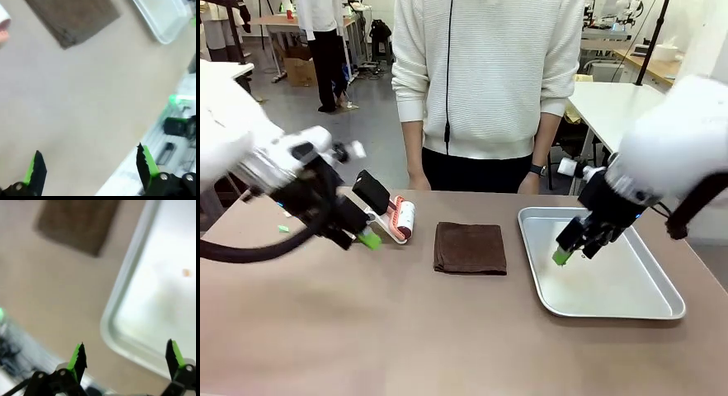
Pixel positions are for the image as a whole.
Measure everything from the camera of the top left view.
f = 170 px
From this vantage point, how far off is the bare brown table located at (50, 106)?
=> about 27.1 centimeters
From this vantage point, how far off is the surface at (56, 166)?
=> about 27.4 centimeters
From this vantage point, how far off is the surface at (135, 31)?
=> about 39.1 centimeters
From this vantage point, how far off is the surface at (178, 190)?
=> about 8.6 centimeters
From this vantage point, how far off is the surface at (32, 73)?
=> about 25.4 centimeters
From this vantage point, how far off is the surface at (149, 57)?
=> about 41.8 centimeters
